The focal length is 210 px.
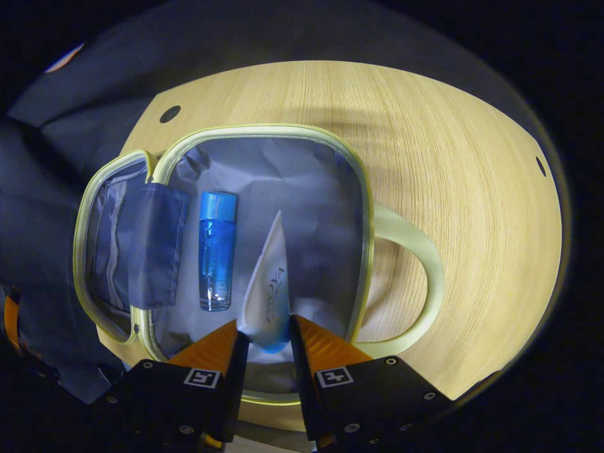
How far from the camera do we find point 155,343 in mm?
151

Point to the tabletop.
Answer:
(465, 189)

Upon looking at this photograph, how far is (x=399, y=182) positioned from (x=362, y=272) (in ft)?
0.455

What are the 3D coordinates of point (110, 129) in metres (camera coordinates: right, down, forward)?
(-0.427, -0.274, 0.254)

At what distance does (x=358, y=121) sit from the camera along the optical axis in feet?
0.741

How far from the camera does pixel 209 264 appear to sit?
0.619ft

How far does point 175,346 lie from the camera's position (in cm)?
17.4

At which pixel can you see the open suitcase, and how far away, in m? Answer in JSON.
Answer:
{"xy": [263, 132], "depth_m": 0.164}

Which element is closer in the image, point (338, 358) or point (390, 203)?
point (338, 358)

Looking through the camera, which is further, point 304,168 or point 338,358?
point 304,168

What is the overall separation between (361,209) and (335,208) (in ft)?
0.155

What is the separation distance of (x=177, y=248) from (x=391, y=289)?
244 mm

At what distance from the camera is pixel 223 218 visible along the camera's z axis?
0.199 metres

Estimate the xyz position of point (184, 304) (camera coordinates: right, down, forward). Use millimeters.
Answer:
(-137, 108, 196)

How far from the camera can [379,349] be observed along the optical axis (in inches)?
5.17

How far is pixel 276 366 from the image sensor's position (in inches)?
6.76

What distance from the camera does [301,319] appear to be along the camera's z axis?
0.135 m

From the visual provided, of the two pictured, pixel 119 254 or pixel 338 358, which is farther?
pixel 119 254

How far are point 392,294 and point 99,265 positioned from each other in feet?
1.417
